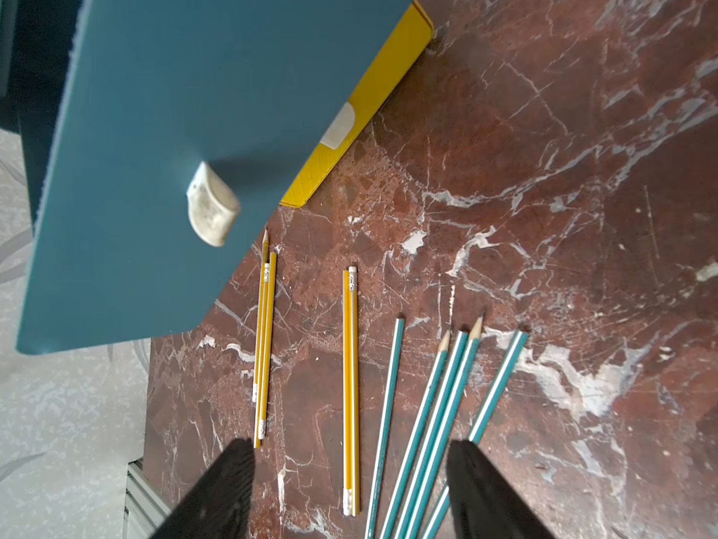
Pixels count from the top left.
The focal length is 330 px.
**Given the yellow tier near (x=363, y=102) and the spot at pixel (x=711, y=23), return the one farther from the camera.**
The yellow tier near (x=363, y=102) is more distant.

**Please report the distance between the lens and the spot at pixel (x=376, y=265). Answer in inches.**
Somewhere near 11.1 in.

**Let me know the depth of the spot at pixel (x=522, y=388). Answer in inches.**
The camera is 8.1 in from the spot at pixel (x=522, y=388).

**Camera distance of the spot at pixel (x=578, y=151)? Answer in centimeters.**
Roughly 19.5 cm.

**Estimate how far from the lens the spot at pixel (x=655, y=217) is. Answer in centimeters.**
I'd say 17.2 cm.

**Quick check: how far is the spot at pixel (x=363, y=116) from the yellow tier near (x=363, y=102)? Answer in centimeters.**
1.5 cm or so.

